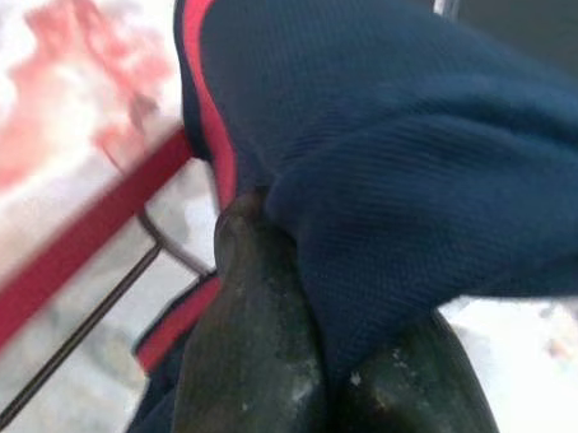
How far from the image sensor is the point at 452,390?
5.7cm

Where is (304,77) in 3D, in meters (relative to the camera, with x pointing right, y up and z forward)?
(0.002, 0.021, 0.076)

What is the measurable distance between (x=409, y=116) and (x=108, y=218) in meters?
0.149

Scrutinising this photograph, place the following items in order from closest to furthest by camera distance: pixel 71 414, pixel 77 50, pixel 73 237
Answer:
pixel 73 237 < pixel 77 50 < pixel 71 414

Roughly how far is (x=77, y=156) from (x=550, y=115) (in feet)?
0.549

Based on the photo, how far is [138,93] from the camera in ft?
0.660

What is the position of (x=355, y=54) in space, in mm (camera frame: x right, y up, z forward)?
(10, 23, 73)

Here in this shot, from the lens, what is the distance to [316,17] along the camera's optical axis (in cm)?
8.4

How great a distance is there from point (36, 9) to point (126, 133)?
9.1cm

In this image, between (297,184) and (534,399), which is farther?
(534,399)

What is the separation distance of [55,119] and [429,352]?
18.3 cm

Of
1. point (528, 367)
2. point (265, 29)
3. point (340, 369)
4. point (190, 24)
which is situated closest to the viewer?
point (340, 369)

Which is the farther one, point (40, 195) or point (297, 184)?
point (40, 195)

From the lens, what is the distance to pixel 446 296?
2.22 inches

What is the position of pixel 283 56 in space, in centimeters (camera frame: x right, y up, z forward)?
(-0.1, 2.6, 8.2)

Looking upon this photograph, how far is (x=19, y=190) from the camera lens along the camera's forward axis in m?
0.179

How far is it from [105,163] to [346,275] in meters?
0.149

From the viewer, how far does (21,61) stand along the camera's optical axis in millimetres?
212

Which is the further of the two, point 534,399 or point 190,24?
point 534,399

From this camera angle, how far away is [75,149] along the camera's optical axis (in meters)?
0.190

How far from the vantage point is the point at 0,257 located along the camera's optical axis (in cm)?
16.7

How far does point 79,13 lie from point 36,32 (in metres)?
0.021

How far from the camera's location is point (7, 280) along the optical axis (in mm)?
164
